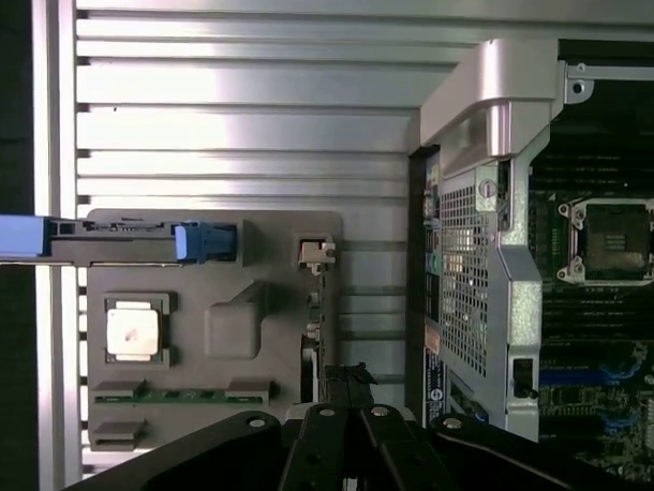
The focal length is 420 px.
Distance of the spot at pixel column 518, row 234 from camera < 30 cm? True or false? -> True.
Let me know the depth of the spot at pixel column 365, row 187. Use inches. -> The depth is 14.7 in.
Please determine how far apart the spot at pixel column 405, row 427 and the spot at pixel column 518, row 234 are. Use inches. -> The distance is about 6.1 in.
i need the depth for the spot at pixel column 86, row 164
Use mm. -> Estimated at 366 mm.
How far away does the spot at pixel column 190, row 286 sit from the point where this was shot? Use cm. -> Estimated at 36.4 cm.
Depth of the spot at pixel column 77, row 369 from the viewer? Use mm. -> Roughly 367 mm from the viewpoint.
